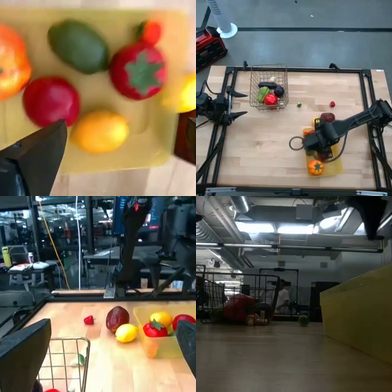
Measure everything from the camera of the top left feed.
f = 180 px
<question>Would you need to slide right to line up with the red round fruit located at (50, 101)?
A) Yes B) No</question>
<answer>B</answer>
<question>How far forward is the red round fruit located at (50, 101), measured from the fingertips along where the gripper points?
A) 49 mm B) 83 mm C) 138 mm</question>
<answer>B</answer>
